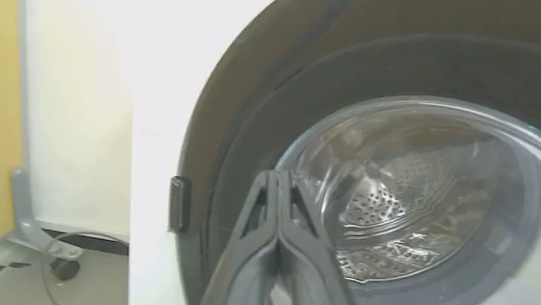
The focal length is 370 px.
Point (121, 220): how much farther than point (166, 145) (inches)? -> 26.4
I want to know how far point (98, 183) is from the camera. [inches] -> 40.9
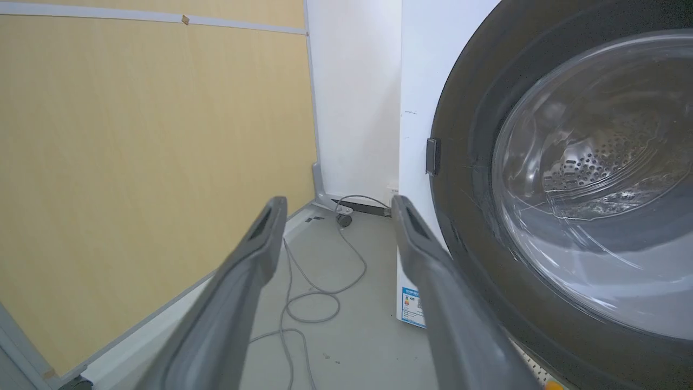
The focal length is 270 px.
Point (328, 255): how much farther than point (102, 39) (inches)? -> 20.1
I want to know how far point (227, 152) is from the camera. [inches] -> 31.7
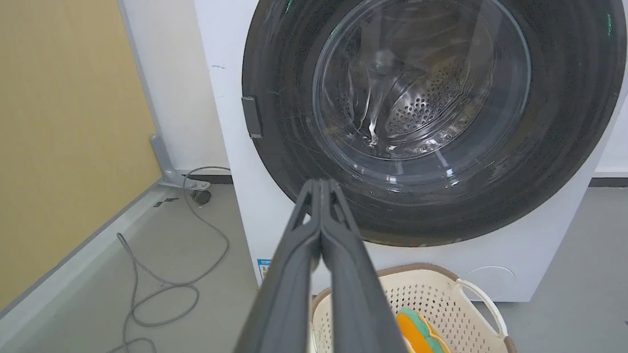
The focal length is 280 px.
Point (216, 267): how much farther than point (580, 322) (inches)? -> 9.9
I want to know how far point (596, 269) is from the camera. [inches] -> 26.2
